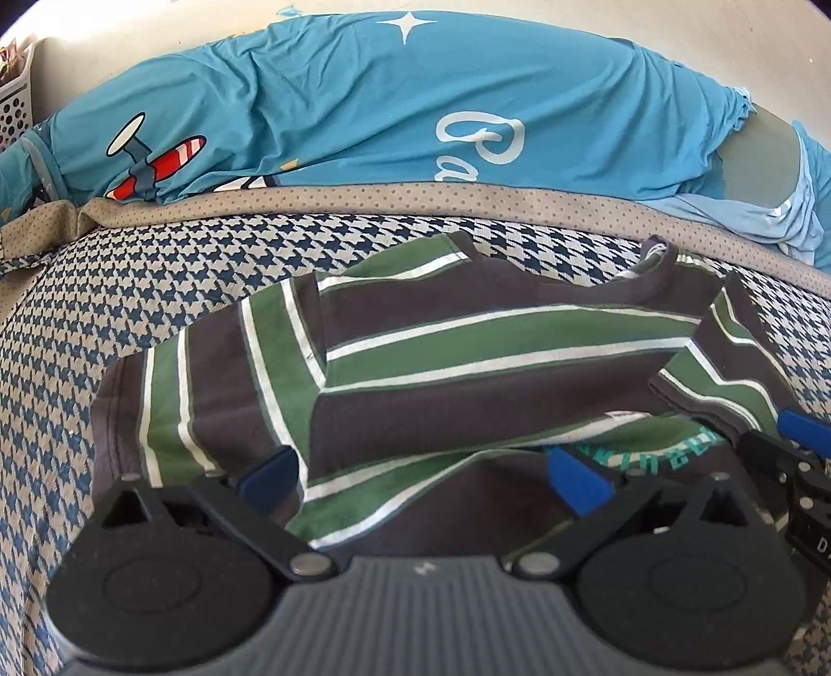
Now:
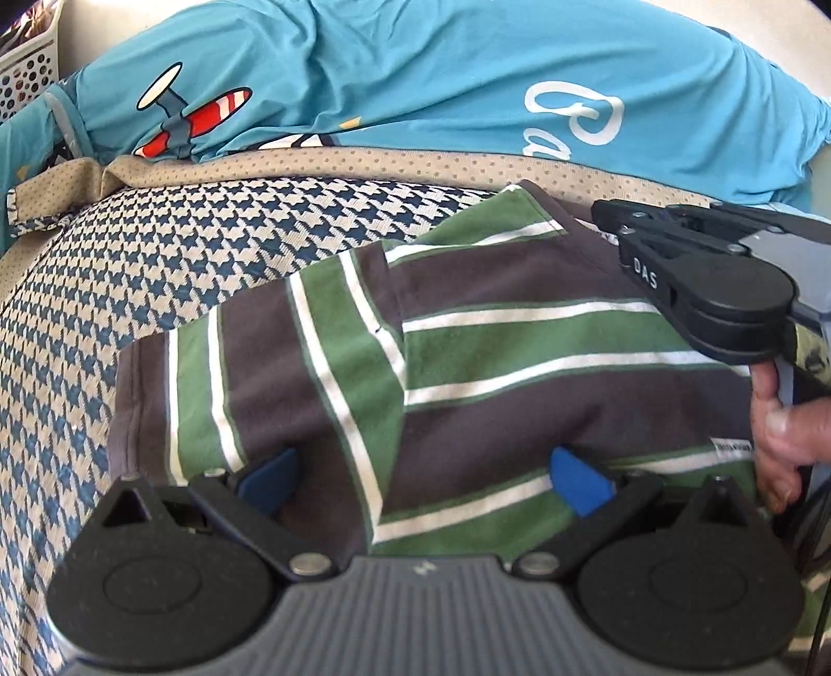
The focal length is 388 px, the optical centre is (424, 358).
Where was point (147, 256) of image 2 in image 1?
[124, 289]
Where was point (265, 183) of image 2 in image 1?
[220, 222]
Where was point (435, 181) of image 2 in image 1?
[361, 210]
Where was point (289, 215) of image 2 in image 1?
[240, 248]
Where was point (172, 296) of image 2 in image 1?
[147, 321]
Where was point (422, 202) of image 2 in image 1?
[348, 230]
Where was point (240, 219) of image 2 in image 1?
[200, 254]
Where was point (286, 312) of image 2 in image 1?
[238, 332]
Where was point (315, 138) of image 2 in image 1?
[260, 180]
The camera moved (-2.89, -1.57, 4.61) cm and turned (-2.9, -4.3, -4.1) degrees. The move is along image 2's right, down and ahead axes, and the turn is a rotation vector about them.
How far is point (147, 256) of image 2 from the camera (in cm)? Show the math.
Match in image 1: (124, 289)
Lens distortion: too large to triangulate
Depth ≈ 22.1 cm
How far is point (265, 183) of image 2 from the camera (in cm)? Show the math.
Match in image 1: (220, 222)
Lens distortion: too large to triangulate
Depth ≈ 27.0 cm
